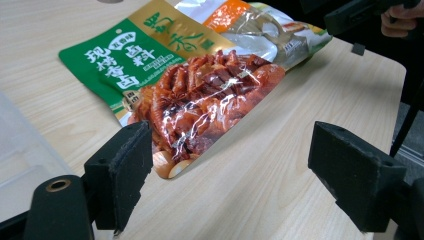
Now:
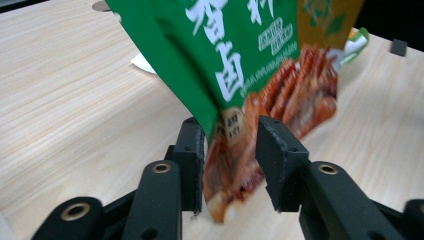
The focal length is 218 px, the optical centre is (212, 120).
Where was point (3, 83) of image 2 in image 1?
[14, 50]
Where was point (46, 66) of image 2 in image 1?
[54, 40]
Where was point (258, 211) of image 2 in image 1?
[239, 151]
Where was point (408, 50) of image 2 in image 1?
[366, 51]
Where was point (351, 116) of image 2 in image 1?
[317, 92]
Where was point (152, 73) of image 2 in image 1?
hidden
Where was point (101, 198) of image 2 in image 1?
[105, 136]
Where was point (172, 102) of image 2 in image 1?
hidden
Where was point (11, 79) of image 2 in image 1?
[22, 48]
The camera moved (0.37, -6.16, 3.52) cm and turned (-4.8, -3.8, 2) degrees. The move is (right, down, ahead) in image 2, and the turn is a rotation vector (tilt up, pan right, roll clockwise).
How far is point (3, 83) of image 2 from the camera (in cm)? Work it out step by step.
In image 1: (14, 50)
Lens distortion: small
Corrected for the turn = (14, 50) rotated by (4.8, 3.8, -2) degrees = (31, 40)
Shift in y = 40 - 83 = -43 px
Pixels from centre = 40 - 120 = -80 px
Depth = (focal length × move down - pixels from centre × move ahead) / shift = (218 × (-6.16) - (-80) × 3.52) / (-43) = (-1342.88 - (-281.6)) / (-43) = -1061.28 / (-43) = 24.7 cm
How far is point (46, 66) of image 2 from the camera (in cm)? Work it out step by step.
In image 1: (54, 40)
Lens distortion: small
Corrected for the turn = (54, 40) rotated by (4.8, 3.8, -2) degrees = (67, 28)
Shift in y = 28 - 66 = -38 px
Pixels from centre = 28 - 120 = -92 px
Depth = (focal length × move down - pixels from centre × move ahead) / shift = (218 × (-6.16) - (-92) × 3.52) / (-38) = (-1342.88 - (-323.84)) / (-38) = -1019.04 / (-38) = 26.8 cm
